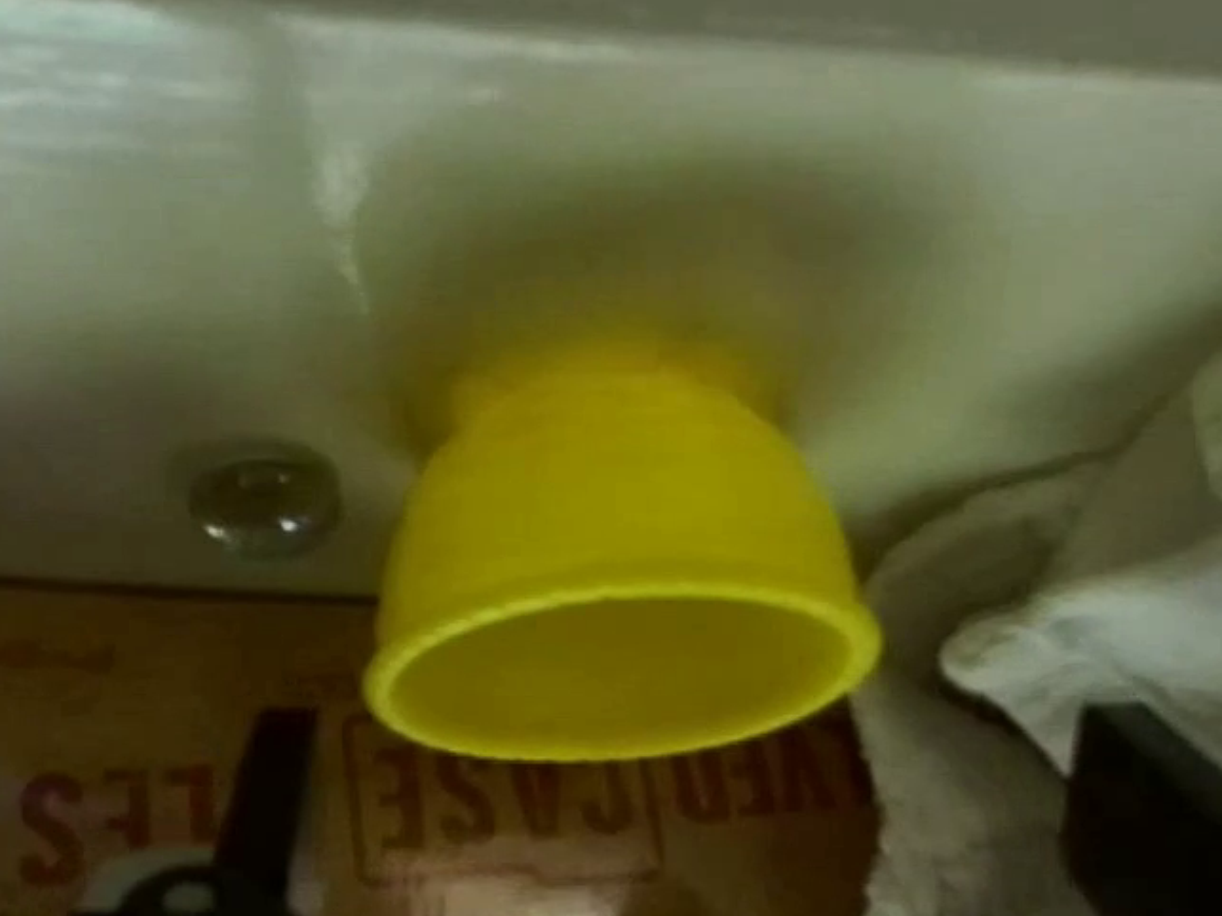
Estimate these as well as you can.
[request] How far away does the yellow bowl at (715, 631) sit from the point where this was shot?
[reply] about 177 millimetres
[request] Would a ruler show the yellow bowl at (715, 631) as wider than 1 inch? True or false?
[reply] true
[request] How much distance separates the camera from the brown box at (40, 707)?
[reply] about 187 millimetres
